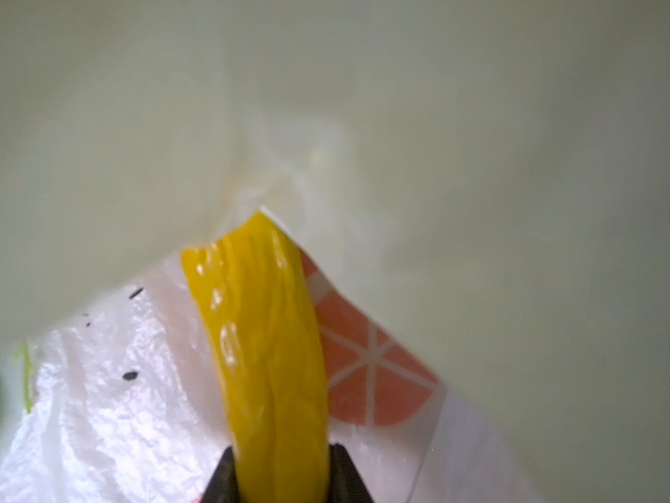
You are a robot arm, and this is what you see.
**Calculate the distance from the point at [279, 232] to the point at [269, 372]. Use meters. No need to be exact. Just the number.**
0.03

**How much further from the camera does the point at [414, 454] appear to be than the banana near [270, 348]? Use meters. No need to be exact. Just the number.**
0.03

**what is distance of the point at [139, 325] to the camera
Use meters. No need to be exact. Just the number.**
0.09

**From this vantage point, how far off is the point at [222, 298]? Use meters. No need to be exact. Just the number.**
0.08

**How far is the point at [269, 372] from where the picture was taken? Use meters. No need to be exact. Just the number.**
0.08

**Find the distance between the point at [120, 492] and the banana near [270, 348]. Use meters. No need to be exact. Just the number.**
0.07

**Estimate how far from the lens the point at [120, 492] is. Use meters. No need to be exact. Just the number.**
0.10

